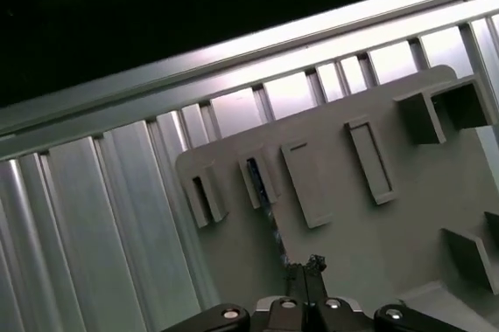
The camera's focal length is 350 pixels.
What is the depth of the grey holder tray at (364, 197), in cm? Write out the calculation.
Physical size ≈ 20.6 cm
Edges: (206, 255), (487, 163)
Apparent size = sqrt((487 - 206)^2 + (255 - 163)^2) = 296 px
Distance from the camera = focal length * physical size / apparent size = 350 * 20.6 / 296 = 24.4 cm
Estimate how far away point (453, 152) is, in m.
0.24
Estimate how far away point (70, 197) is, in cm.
24.0
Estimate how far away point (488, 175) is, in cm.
24.2
